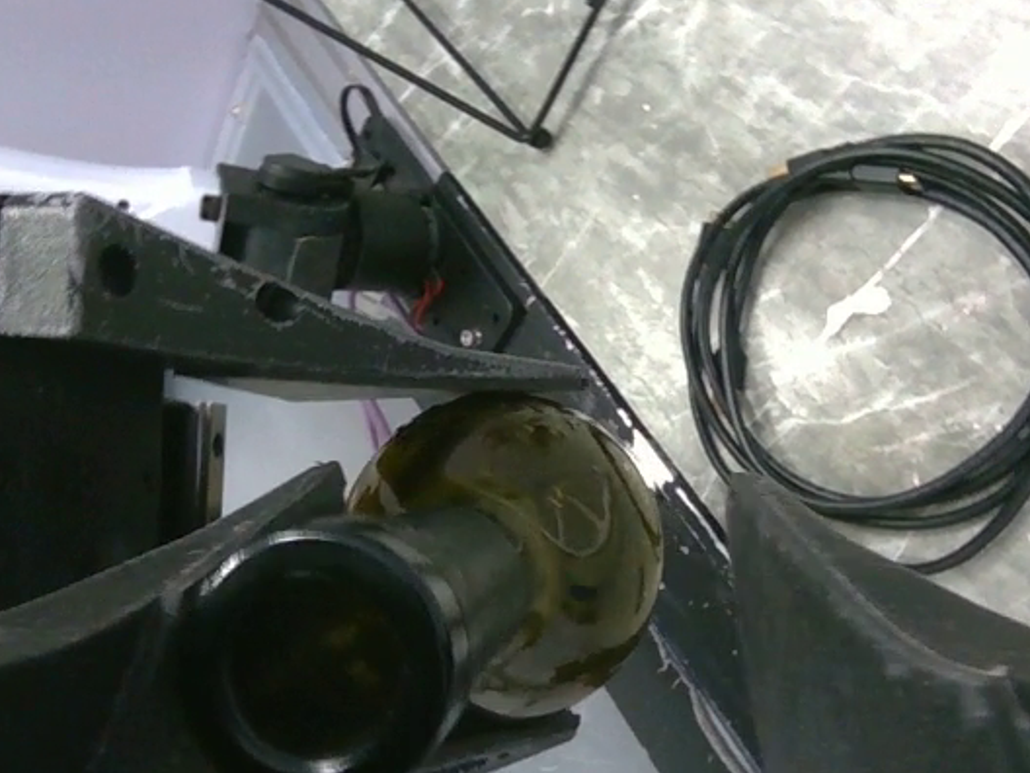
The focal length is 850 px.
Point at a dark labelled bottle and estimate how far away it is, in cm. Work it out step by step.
Pixel: (500, 455)
Opposite edges: (443, 405), (610, 676)
Size in the image = √((610 − 443)² + (676 − 405)²) = 318 px
Actual size ≈ 6.8 cm
Depth = focal length × actual size ÷ size in the image = 850 × 6.8 ÷ 318 = 18.2 cm
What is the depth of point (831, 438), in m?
0.366
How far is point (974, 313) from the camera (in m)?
0.322
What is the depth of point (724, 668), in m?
0.410
